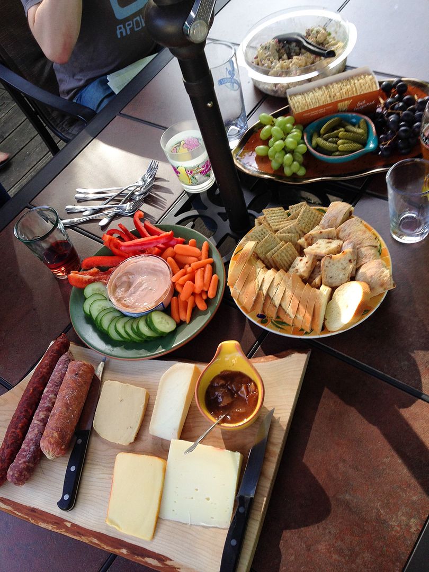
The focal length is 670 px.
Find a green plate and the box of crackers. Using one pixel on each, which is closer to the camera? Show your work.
Green plate: pixel (157, 343), depth ≈ 104.1 cm
Box of crackers: pixel (335, 95), depth ≈ 115.6 cm
Compare the depths: 104.1 < 115.6
Closer: green plate
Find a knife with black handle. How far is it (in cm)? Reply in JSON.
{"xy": [80, 443], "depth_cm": 98.2}
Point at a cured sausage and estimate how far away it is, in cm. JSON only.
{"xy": [37, 427], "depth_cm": 99.5}
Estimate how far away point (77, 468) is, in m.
0.962
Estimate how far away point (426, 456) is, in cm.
86.9
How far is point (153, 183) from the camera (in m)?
1.259
